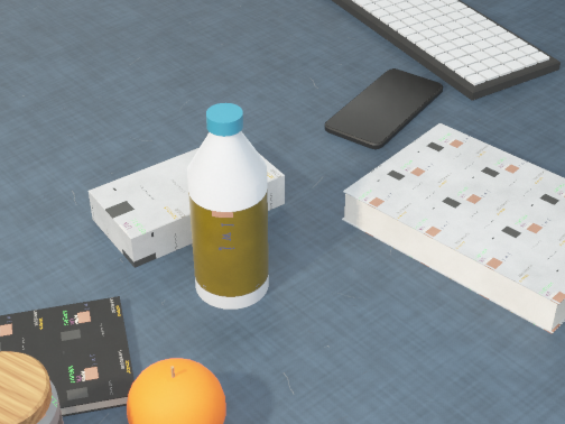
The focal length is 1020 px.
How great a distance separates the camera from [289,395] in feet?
2.741

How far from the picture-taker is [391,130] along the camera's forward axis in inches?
44.21

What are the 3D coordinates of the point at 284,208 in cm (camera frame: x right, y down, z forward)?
(0.2, -0.4, 103.0)

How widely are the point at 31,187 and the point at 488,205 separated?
0.466 m

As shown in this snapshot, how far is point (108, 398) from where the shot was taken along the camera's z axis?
81.6 centimetres

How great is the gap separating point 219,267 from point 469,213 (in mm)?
248

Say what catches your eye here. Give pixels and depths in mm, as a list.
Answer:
- book (48, 334): 873 mm
- keyboard (420, 18): 1305 mm
- bottle (229, 213): 846 mm

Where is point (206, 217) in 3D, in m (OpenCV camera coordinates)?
(-0.064, 0.004, 0.854)

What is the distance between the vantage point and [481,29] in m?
1.281

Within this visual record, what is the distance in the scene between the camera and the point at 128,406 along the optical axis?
30.08 inches

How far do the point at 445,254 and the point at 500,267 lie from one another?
2.14 inches

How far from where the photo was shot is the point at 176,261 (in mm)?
965

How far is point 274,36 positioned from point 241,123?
0.508 meters

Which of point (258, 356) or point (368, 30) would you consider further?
point (368, 30)

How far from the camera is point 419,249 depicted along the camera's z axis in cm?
95.9

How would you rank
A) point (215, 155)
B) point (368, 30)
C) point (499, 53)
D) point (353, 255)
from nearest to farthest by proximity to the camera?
point (215, 155) → point (353, 255) → point (499, 53) → point (368, 30)

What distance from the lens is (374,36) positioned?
51.37 inches
